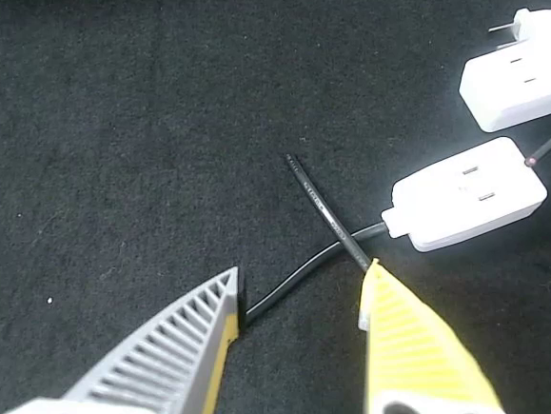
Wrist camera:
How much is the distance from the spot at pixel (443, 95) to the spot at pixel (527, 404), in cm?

13.2cm

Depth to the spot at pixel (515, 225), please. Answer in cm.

17.8cm

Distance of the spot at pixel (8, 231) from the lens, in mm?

209mm

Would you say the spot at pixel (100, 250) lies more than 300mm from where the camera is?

no

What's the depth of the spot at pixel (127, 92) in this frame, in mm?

233mm

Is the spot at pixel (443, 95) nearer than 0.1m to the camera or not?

no

